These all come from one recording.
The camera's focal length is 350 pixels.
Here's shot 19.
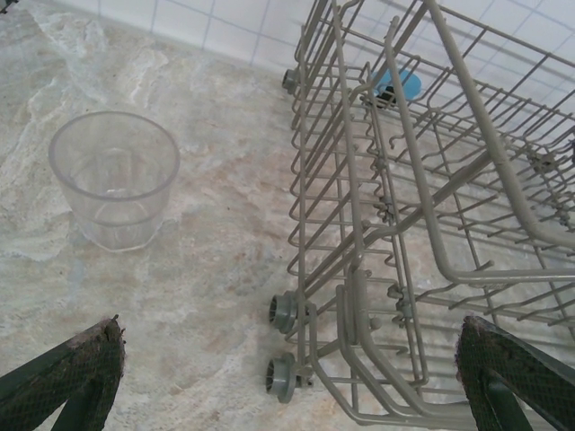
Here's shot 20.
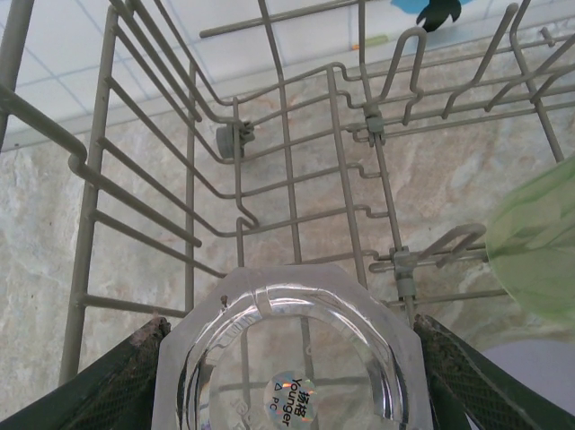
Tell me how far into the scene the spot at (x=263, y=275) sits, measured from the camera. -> Roughly 8.9 cm.
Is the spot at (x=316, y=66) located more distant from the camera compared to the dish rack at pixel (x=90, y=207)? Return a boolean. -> True
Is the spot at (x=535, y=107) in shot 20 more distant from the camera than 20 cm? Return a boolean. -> True
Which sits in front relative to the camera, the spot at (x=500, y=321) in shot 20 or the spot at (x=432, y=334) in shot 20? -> The spot at (x=432, y=334) in shot 20 is nearer the lens.
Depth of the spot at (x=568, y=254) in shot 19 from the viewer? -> About 49.0 cm.
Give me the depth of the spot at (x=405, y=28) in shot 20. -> 33.6 cm from the camera.
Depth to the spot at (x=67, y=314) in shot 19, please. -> 25.9 cm or so.
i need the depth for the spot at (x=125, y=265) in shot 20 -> 29.7 cm or so.
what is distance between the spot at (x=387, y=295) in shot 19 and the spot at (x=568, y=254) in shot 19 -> The distance is about 33.1 cm.
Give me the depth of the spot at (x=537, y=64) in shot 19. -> Estimated at 50.1 cm.
